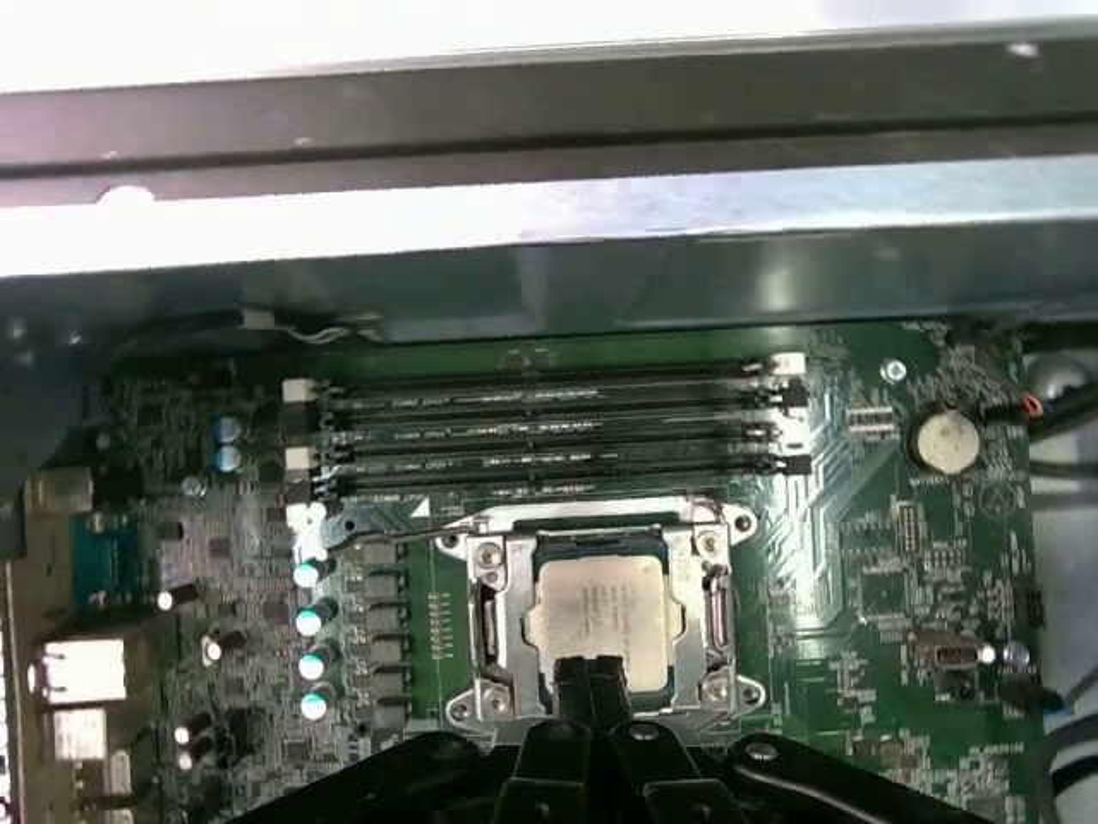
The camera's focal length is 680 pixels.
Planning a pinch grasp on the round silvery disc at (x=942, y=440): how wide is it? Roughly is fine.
2 cm
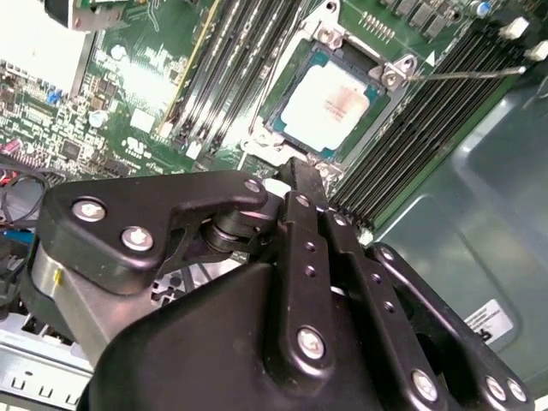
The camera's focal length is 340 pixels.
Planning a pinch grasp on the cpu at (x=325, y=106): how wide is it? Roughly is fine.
4 cm
